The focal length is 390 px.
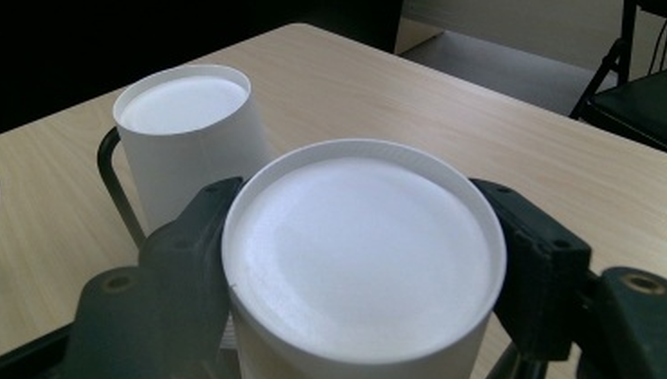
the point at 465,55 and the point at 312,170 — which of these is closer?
the point at 312,170

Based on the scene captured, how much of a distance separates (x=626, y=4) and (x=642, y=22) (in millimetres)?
473

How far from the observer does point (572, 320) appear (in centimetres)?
7.3

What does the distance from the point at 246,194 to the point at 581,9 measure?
1.548 meters

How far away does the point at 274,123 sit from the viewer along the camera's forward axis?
1.333ft

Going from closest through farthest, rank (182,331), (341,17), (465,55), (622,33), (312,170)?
(182,331) → (312,170) → (622,33) → (341,17) → (465,55)

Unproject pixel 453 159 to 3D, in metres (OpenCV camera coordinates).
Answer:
(0.108, -0.027, 0.356)

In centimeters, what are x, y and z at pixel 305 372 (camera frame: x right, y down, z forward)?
(-0.5, 3.2, 6.8)

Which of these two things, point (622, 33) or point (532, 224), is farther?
point (622, 33)

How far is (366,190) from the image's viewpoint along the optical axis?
0.302 ft

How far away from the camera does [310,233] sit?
84 millimetres

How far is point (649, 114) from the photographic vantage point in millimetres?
805

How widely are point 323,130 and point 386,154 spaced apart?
300mm

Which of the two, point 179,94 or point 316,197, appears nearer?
point 316,197

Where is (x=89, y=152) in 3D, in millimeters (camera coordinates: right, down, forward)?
(-243, -37, 379)

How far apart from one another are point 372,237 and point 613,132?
97.7 centimetres

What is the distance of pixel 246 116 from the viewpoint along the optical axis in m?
0.149

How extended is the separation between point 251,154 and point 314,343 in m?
0.102

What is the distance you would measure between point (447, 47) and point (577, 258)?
2145mm

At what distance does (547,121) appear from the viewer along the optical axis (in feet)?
1.302

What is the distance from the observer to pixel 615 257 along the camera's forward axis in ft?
0.906

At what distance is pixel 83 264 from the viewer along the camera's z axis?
0.916 ft

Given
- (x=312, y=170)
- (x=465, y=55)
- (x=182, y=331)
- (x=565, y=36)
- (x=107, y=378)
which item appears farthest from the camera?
(x=465, y=55)
